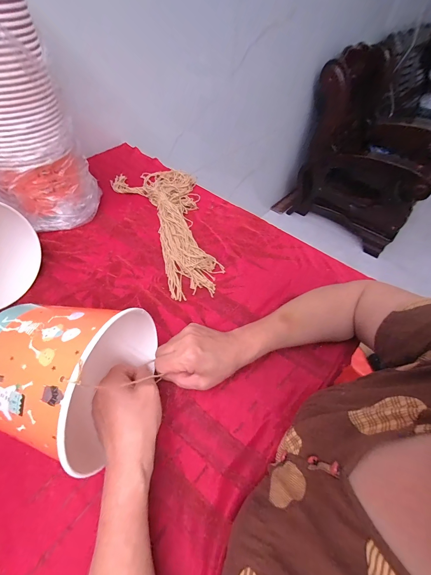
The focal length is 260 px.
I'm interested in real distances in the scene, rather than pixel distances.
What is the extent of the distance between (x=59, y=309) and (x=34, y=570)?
24.6 cm

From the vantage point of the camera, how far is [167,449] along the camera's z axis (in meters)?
0.316

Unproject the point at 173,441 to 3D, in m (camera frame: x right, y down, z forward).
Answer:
(-0.052, 0.189, 0.321)

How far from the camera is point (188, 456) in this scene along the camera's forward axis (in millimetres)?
312

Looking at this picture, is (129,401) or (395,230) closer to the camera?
(129,401)

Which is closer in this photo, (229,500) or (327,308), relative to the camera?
(229,500)

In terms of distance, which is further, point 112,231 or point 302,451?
point 112,231

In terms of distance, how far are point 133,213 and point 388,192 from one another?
1537 millimetres

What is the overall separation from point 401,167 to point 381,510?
1689mm

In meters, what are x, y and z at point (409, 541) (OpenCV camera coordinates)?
(0.116, 0.151, 0.155)

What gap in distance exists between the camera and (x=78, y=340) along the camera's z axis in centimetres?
23.1

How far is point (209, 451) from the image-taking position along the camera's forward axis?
0.317 metres

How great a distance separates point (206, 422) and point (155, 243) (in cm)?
34.8

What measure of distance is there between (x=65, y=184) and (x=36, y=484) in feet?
1.547

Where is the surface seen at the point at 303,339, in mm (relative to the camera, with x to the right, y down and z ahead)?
(127, 75, 377)

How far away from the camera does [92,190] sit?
1.869 feet

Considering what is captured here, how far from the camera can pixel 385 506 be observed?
177 mm

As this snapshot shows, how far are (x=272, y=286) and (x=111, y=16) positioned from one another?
1.310 metres

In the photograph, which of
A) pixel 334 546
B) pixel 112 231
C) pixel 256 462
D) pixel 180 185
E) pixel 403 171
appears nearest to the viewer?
pixel 334 546

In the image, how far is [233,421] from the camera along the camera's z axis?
33.9cm

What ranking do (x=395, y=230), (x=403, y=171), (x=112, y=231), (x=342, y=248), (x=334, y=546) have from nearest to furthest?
(x=334, y=546) → (x=112, y=231) → (x=403, y=171) → (x=395, y=230) → (x=342, y=248)

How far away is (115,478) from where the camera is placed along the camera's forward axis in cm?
23.2

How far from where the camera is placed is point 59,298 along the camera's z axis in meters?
0.439
